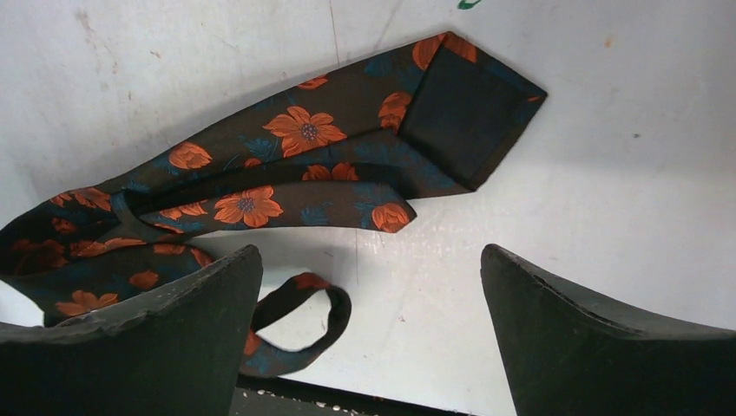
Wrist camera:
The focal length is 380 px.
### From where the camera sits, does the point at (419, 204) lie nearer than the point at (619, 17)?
Nope.

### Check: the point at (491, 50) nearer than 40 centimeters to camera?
Yep.

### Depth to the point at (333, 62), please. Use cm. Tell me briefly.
In camera coordinates, the point at (333, 62) has a depth of 19.9 centimeters.

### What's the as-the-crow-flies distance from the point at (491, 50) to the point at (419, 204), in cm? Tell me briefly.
The Euclidean distance from the point at (491, 50) to the point at (419, 204) measures 8.6 centimeters.

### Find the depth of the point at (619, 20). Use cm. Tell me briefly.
From the viewpoint of this photo, the point at (619, 20) is 15.8 centimeters away.

